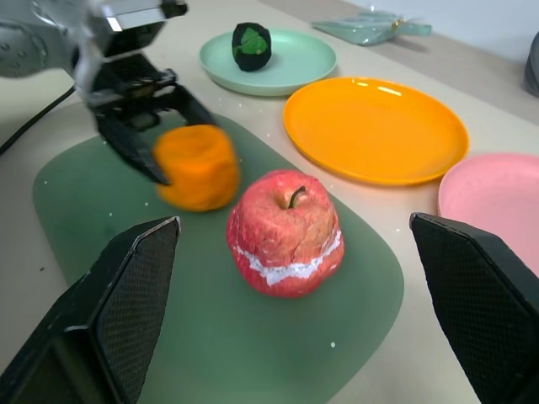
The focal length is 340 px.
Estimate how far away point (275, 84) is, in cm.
44.8
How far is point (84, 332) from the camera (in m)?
0.05
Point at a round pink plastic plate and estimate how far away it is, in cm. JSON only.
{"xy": [489, 193], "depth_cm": 30.4}
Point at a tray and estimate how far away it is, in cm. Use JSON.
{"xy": [234, 345], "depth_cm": 20.6}
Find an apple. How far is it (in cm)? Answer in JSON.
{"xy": [285, 240], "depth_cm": 18.7}
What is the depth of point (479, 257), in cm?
6.9
